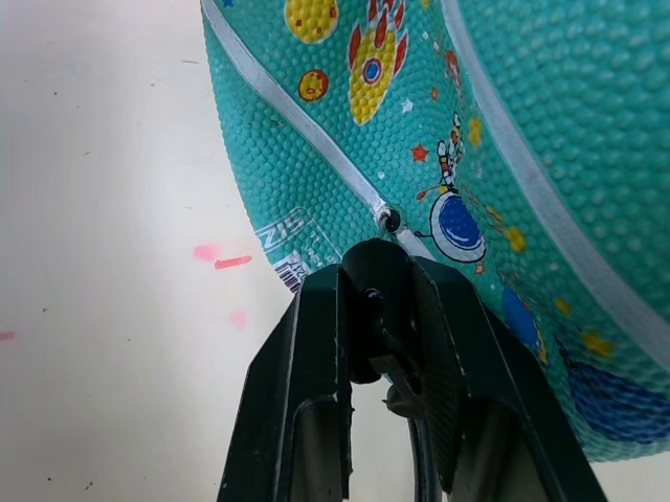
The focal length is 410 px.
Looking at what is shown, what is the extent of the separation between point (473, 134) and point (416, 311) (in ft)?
0.12

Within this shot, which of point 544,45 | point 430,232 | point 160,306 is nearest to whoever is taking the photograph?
point 544,45

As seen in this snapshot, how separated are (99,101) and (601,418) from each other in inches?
8.18

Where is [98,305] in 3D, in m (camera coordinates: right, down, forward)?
(-0.090, 0.023, 0.155)

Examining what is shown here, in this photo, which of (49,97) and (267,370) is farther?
(49,97)

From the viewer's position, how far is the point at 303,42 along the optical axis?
97mm

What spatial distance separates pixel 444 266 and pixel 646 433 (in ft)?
0.14

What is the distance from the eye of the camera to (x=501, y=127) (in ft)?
0.21

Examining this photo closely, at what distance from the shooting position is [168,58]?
189mm

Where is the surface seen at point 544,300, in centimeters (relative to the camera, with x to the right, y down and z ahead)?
(3.5, 0.9, 6.7)

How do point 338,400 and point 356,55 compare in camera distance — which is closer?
point 338,400

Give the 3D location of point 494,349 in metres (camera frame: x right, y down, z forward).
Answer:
(0.025, 0.016, 0.064)

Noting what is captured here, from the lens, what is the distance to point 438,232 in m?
0.10

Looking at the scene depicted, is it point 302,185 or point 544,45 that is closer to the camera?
point 544,45

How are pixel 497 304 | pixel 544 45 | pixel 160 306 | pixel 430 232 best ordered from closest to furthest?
pixel 544 45 → pixel 497 304 → pixel 430 232 → pixel 160 306

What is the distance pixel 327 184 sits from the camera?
0.375ft

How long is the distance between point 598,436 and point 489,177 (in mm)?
50

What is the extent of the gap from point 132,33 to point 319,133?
142 millimetres

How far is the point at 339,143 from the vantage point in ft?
0.36

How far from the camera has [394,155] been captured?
107 millimetres

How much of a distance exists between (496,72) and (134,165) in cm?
15.6

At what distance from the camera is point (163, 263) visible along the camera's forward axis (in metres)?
0.16

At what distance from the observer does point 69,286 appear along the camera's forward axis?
0.16 m
